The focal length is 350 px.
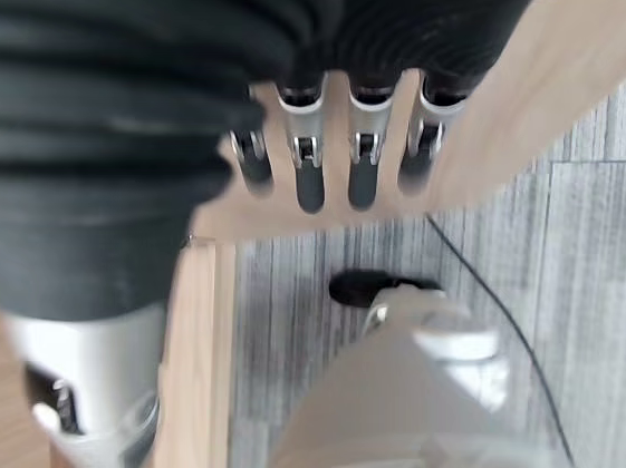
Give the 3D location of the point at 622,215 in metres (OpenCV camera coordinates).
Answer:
(0.460, -0.027, 0.555)

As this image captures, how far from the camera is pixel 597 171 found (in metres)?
0.564

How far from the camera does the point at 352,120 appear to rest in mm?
135

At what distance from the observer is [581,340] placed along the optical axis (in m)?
0.559

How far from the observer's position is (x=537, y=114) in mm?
169

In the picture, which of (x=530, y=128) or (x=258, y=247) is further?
(x=258, y=247)

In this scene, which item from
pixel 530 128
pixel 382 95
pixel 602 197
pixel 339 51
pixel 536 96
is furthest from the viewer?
pixel 602 197

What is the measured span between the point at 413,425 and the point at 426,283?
1.421ft

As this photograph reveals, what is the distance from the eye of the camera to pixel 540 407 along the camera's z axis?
1.857ft

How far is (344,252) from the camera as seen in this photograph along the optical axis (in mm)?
636

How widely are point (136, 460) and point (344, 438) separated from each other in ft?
0.421

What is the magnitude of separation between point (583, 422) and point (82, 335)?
28.65 inches

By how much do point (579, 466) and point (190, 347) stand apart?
658 millimetres

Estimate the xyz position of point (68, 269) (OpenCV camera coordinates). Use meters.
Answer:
(-0.037, 0.005, 0.052)

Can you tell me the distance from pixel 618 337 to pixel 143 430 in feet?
2.274

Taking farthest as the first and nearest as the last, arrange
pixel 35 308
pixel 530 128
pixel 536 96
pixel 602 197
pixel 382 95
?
pixel 602 197, pixel 530 128, pixel 536 96, pixel 382 95, pixel 35 308

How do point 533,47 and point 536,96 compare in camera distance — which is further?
point 536,96

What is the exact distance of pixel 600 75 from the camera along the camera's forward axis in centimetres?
14.5

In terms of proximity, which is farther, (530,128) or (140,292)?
(530,128)

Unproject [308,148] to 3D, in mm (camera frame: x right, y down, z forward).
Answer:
(-2, -36, 150)

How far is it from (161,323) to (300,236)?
1.898 feet

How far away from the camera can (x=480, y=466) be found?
0.166 m

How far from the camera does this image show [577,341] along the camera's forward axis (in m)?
0.561
